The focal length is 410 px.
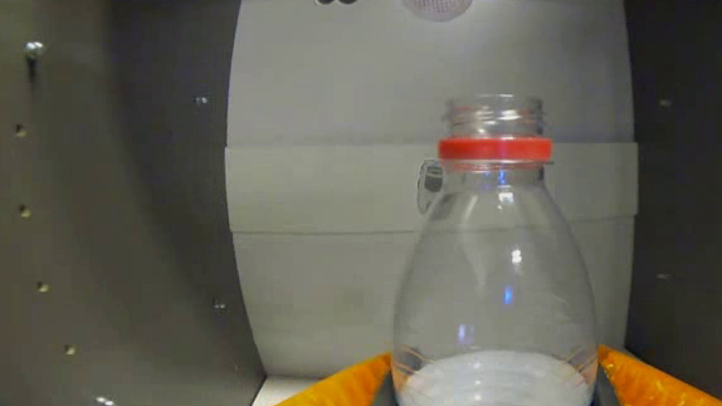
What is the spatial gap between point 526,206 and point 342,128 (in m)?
0.242

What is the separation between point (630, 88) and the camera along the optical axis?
0.958ft

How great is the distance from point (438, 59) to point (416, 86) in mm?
31

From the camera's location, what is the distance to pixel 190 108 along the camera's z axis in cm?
26.1

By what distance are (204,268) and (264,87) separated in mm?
168

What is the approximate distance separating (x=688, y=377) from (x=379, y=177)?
0.319 meters

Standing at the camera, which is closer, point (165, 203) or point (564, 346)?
point (564, 346)

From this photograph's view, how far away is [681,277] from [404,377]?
0.886ft

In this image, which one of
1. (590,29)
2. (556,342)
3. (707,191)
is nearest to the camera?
(556,342)

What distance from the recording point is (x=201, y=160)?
285mm

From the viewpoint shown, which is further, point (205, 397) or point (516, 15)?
point (516, 15)

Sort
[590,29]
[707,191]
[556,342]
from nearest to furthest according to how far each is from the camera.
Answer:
[556,342] → [707,191] → [590,29]

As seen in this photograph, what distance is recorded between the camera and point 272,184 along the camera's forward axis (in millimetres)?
324

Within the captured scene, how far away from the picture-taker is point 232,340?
12.24 inches

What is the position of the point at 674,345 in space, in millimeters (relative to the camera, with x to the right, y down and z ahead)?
(245, 149, 242)

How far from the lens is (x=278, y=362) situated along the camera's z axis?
0.364m

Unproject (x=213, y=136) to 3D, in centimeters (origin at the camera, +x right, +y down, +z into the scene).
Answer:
(-12.0, -5.4, 30.1)

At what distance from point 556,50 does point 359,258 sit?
0.868 feet

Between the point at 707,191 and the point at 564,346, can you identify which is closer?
the point at 564,346

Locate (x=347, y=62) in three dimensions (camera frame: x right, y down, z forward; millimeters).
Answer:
(-16, -128, 311)

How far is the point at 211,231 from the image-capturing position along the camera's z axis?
300mm

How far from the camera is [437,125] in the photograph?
311 millimetres

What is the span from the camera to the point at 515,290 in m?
0.087
